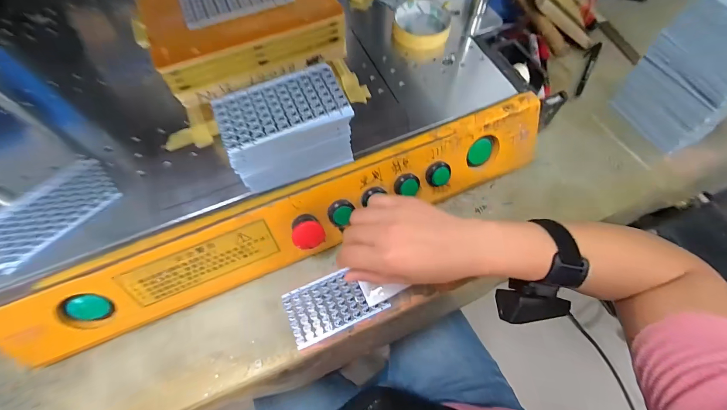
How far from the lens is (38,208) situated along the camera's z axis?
0.334 m

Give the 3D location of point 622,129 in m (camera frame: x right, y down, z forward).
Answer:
(0.395, -0.114, 0.475)

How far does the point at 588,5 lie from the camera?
579 millimetres

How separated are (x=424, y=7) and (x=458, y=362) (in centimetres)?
56.9

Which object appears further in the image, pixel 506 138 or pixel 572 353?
pixel 572 353

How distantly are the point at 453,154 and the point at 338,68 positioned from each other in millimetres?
188

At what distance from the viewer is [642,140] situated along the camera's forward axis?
0.456 metres

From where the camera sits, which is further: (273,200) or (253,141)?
(273,200)

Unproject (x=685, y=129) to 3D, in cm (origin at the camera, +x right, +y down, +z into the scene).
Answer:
(43.0, -10.1, 41.7)

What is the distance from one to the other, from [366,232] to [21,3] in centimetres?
70.1

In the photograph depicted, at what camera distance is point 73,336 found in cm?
33.9

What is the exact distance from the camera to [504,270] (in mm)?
285

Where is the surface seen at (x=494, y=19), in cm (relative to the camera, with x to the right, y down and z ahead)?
(19.6, -27.7, 46.7)

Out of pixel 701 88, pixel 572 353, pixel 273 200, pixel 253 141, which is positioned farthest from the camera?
pixel 572 353

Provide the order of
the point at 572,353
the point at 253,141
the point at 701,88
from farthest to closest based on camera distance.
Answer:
the point at 572,353 → the point at 701,88 → the point at 253,141

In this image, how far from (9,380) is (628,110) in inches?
34.09

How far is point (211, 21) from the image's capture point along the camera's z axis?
1.080ft

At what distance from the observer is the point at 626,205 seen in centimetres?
43.1

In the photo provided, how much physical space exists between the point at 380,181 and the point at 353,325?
0.559 feet

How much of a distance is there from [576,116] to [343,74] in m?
0.369

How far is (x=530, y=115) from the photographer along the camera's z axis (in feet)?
1.297

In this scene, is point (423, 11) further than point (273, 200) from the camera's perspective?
Yes

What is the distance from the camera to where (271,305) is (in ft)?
1.221
